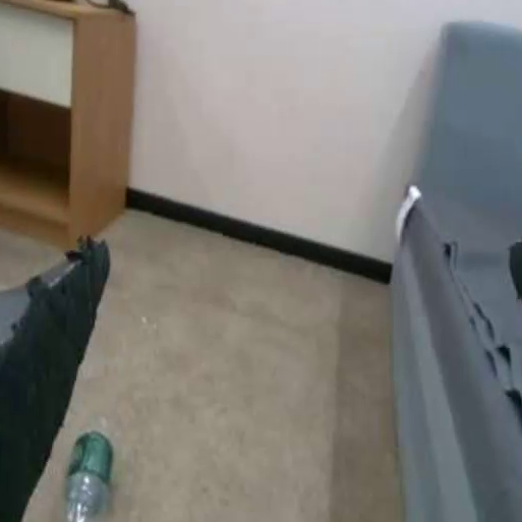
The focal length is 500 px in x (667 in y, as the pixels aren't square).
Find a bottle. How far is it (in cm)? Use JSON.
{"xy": [83, 491], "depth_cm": 65.2}
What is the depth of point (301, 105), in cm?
138.8
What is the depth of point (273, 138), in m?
1.422
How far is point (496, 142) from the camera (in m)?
1.164
